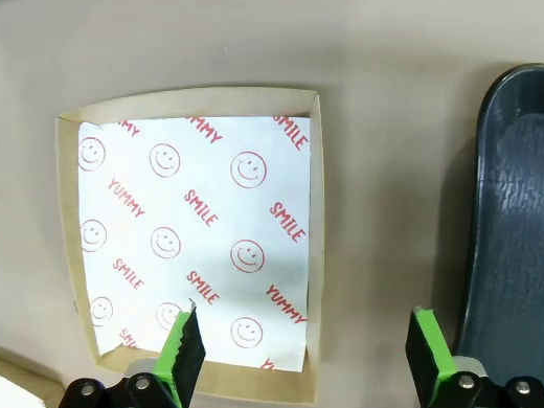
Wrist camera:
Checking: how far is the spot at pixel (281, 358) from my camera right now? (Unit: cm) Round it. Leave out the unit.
20
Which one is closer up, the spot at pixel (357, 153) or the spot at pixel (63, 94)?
spot at pixel (357, 153)
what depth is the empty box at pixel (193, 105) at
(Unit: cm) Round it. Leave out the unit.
17
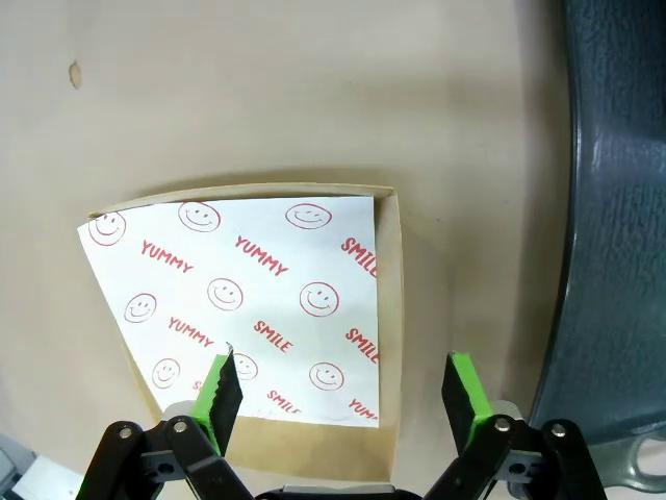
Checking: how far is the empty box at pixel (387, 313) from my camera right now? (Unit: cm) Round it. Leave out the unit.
17
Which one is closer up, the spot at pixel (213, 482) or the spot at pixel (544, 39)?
spot at pixel (213, 482)
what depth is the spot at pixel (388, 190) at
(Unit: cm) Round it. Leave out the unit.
15
